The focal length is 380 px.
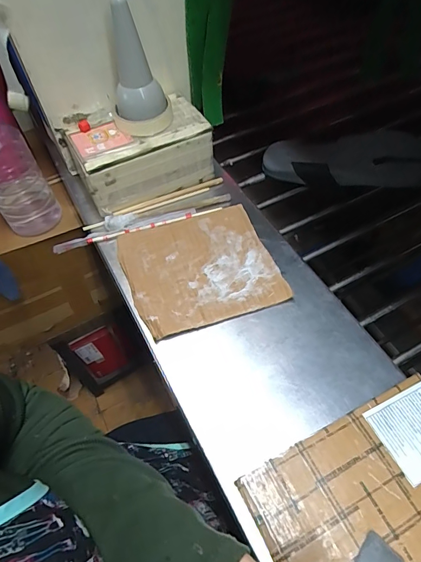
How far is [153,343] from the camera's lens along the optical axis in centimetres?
45.2

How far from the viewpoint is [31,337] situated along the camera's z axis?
85.1 centimetres

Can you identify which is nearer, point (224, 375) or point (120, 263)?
point (224, 375)

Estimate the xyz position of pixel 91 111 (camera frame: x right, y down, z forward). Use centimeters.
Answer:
(-17.7, -25.1, 57.3)

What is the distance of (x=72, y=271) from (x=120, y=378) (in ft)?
1.931

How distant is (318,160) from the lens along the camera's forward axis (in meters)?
0.621

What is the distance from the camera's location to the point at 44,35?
50.9 centimetres

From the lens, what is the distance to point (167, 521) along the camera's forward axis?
22.1 centimetres

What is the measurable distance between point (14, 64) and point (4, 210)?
0.715 feet

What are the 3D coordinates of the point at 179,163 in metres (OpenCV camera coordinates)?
(-0.045, -0.174, 0.567)

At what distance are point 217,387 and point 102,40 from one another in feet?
1.711

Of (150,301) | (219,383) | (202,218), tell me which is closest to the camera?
(219,383)

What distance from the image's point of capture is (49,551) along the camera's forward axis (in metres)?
0.185

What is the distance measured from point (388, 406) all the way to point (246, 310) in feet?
0.620

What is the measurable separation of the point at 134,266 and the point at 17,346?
492 mm

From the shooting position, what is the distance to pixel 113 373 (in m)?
1.196

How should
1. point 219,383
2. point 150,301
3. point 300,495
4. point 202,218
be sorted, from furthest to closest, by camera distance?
point 202,218
point 150,301
point 219,383
point 300,495

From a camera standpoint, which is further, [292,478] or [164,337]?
[164,337]

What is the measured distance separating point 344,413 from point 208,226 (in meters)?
0.302

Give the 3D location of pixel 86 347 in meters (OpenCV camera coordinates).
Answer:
(-0.339, 0.183, 1.038)

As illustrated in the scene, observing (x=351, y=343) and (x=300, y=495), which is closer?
(x=300, y=495)

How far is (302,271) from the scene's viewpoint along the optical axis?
0.509m

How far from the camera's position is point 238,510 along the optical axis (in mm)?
347
